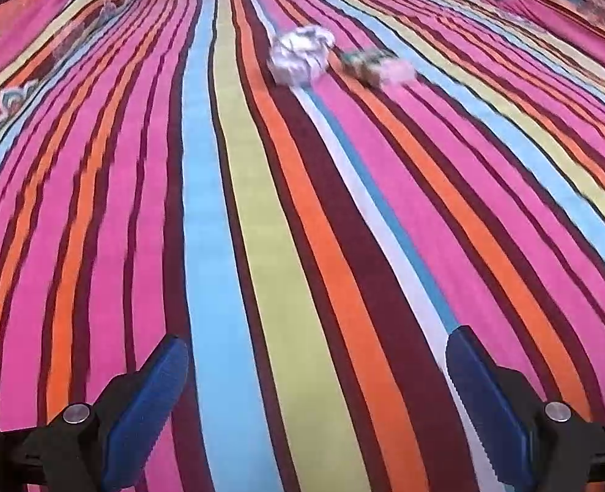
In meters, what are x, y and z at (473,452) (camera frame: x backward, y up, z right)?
(-0.142, -0.096, 0.078)

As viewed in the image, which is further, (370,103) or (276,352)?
(370,103)

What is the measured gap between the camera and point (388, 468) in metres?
0.142

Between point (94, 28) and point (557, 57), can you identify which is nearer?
point (557, 57)

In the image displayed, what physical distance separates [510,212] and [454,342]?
0.170 m

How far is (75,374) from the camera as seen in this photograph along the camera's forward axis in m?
0.174

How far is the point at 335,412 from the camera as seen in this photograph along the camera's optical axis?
0.159 meters

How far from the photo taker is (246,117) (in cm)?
33.3

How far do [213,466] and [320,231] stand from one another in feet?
0.487

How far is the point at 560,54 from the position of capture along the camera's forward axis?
49.4 cm

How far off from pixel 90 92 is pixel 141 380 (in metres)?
0.494

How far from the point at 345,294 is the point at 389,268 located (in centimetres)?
3.1

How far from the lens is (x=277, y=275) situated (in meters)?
0.212

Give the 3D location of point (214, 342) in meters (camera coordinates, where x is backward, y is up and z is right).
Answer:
(-0.185, -0.050, -0.045)

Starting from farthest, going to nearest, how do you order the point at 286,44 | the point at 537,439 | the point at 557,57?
the point at 557,57 > the point at 286,44 > the point at 537,439

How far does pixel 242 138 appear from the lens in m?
0.308

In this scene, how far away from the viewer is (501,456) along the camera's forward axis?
0.220ft

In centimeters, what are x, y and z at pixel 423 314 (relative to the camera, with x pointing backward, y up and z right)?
(-18.9, -3.6, 6.4)

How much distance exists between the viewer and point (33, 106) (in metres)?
0.429

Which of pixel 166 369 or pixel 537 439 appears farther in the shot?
pixel 166 369

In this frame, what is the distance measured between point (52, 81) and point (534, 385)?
28.74 inches

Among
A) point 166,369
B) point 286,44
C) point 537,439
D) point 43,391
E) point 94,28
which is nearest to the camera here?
point 537,439

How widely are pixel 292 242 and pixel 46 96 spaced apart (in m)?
0.494
